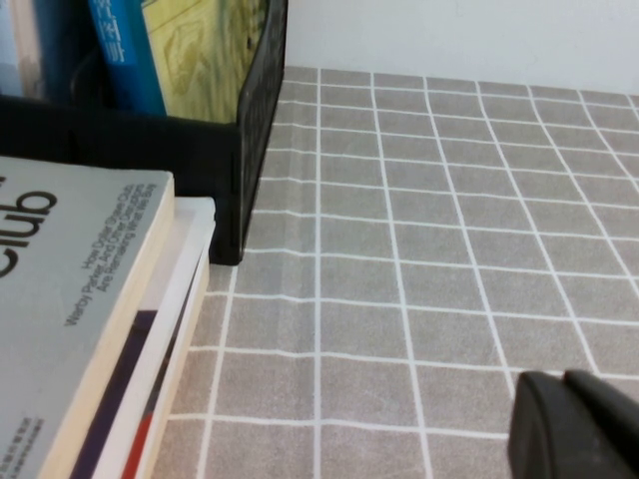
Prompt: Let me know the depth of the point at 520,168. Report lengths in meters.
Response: Around 0.49 meters

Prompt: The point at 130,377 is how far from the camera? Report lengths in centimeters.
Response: Around 24 centimeters

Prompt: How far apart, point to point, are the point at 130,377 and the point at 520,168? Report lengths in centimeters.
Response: Around 36 centimeters

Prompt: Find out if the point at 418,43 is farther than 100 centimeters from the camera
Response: No

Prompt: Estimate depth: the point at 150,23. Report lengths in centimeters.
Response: Around 31 centimeters

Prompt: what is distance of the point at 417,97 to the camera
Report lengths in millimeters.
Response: Around 563 millimeters

